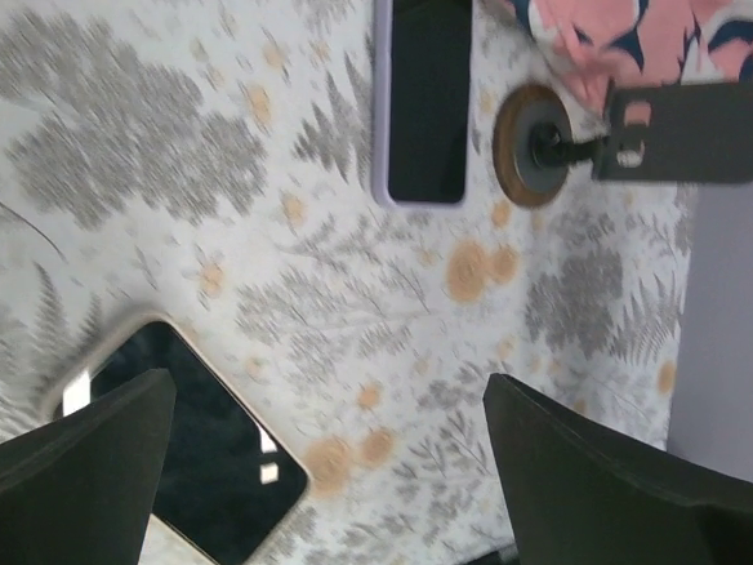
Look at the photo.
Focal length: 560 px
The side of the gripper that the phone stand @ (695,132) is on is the right.
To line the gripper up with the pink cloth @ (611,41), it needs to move 19.6 cm to the right.
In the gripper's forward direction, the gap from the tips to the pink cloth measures 32.0 cm.
